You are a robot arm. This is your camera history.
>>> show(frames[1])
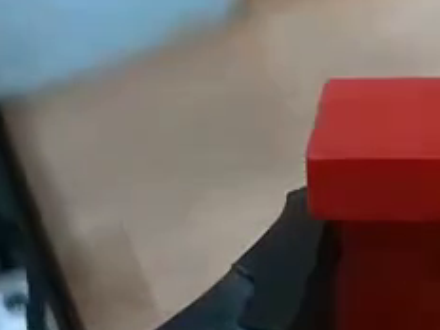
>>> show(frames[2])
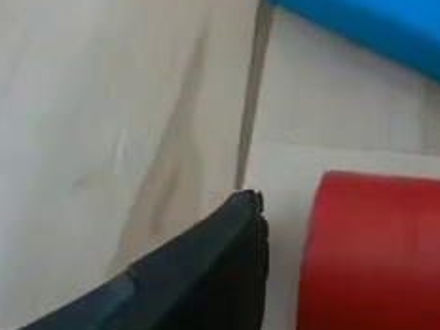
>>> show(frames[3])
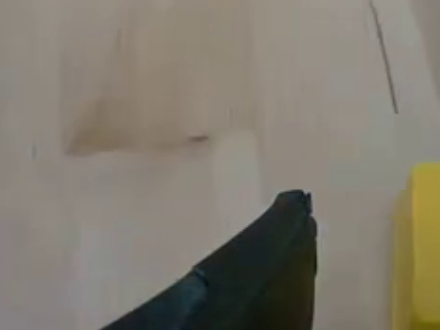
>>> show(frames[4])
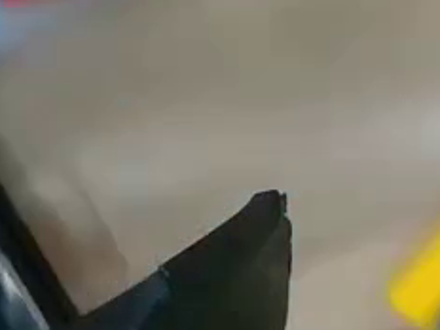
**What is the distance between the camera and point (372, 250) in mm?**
275 mm

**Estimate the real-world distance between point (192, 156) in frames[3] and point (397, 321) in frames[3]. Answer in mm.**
59 mm

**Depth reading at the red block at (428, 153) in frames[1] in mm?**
77 mm

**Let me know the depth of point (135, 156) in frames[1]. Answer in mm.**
300 mm

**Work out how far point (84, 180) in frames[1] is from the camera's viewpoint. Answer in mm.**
306 mm

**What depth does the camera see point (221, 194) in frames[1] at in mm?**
294 mm

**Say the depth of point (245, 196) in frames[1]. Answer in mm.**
292 mm

